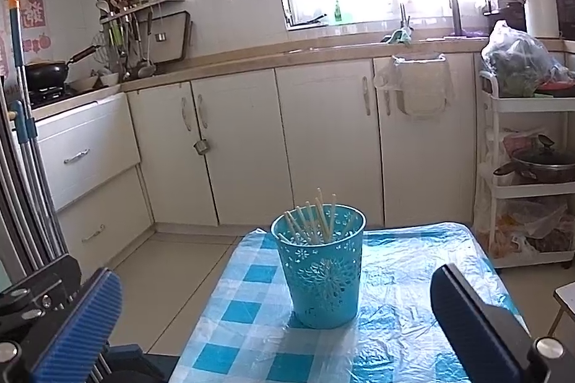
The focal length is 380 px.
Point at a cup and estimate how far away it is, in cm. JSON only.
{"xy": [320, 268], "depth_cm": 48.7}
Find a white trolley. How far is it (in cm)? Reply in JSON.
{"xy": [536, 190], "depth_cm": 99.8}
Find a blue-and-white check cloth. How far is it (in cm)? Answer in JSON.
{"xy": [327, 382], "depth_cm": 42.6}
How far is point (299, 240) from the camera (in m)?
0.574
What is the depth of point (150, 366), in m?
0.775
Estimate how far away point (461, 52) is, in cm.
117.1
